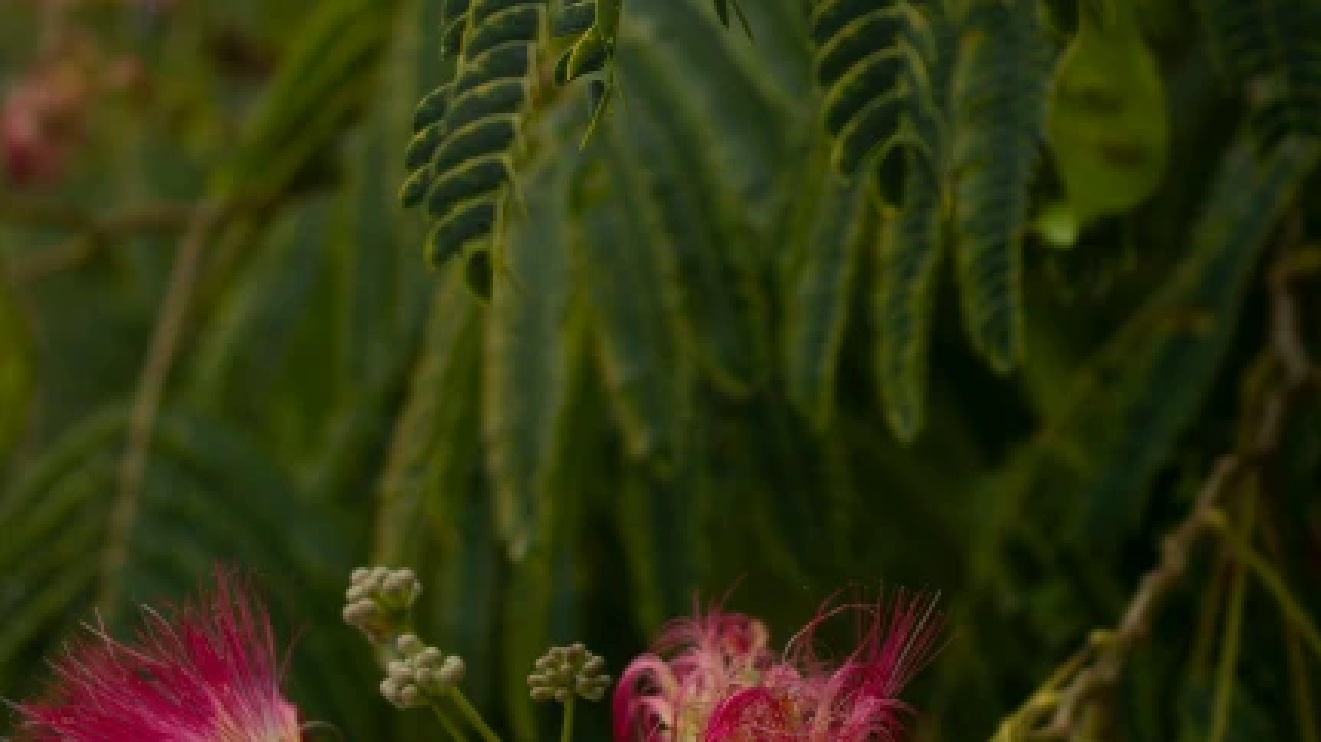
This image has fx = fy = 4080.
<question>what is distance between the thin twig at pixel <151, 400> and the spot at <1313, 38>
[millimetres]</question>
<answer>about 268 millimetres</answer>
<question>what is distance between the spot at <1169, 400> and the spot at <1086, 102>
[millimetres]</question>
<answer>about 101 millimetres</answer>
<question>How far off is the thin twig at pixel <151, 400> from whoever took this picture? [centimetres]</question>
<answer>about 74.2 centimetres</answer>
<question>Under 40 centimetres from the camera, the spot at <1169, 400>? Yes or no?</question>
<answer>no</answer>
